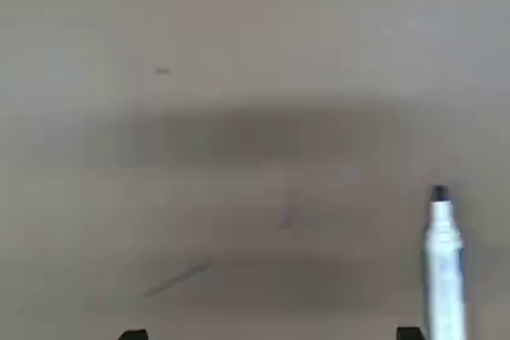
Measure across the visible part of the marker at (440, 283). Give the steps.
Real size ≈ 2.0 cm
Endpoints: (422, 284), (463, 282)
Size in pixels = √((463 - 422)² + (284 - 282)²) = 41 px
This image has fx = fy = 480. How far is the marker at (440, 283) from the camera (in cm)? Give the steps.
Depth = focal length × real size / size in pixels = 480 × 2.0 / 41 = 23.4 cm
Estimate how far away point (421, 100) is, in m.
0.23
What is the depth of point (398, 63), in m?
0.23
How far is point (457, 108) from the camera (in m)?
0.23
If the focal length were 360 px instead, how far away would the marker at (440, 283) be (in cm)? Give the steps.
Depth = focal length × real size / size in pixels = 360 × 2.0 / 41 = 17.6 cm
